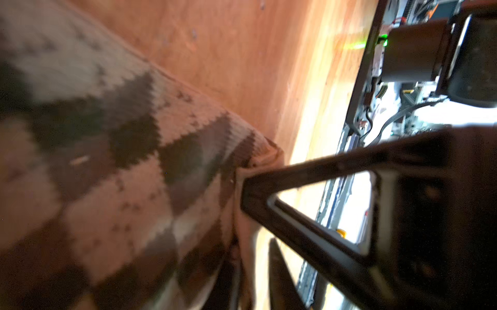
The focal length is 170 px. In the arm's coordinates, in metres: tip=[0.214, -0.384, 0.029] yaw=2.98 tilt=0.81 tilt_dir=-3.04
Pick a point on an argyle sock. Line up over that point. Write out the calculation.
Argyle sock: pixel (113, 166)
Spot straight below the gripper: (250, 249)
Offset right in the image ≈ -0.048 m
Offset up in the image ≈ 0.056 m
Image right, in the arm's axes = (cos(yaw), sin(yaw)) = (cos(2.98), sin(2.98)) = (-0.987, 0.161)
Image up, in the arm's axes = (-sin(yaw), cos(yaw)) = (-0.161, -0.987)
Move = offset right × image right + offset up × image up = -0.048 × (-0.987, 0.161) + 0.056 × (-0.161, -0.987) = (0.038, -0.063) m
Target = tip + move = (0.214, -0.384) + (0.038, -0.063) = (0.252, -0.447) m
Distance to move = √(0.038² + (-0.063)²) = 0.074 m
Lined up already (within 0.02 m)? 0.074 ≥ 0.02, so no
